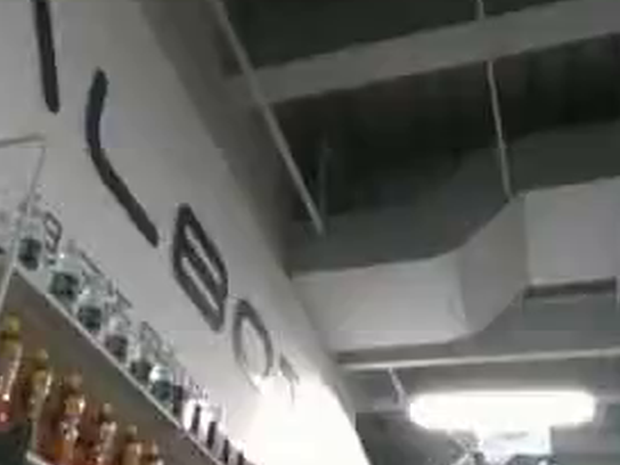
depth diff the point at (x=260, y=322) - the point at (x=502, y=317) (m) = -0.05
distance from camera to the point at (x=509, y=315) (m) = 0.21
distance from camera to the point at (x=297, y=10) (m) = 0.16
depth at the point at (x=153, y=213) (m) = 0.12
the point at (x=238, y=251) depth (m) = 0.15
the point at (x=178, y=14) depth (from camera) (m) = 0.13
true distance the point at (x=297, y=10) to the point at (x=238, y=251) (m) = 0.05
